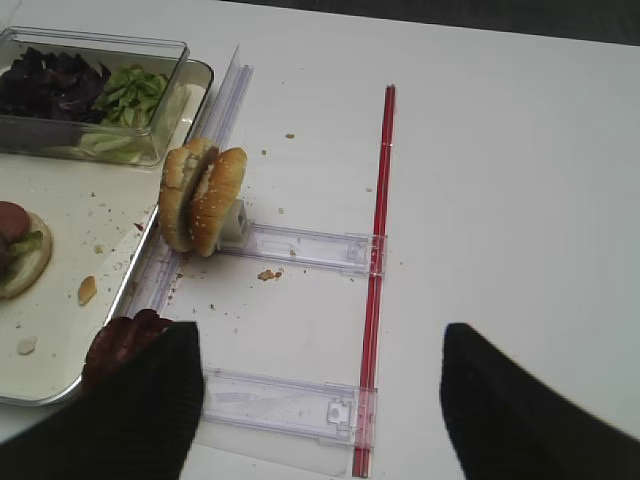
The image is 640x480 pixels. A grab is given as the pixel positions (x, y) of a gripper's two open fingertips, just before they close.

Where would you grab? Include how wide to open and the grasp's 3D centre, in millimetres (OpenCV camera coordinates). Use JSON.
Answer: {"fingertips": [[153, 181], [262, 200]], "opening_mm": 82, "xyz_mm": [-85, -25, 359]}

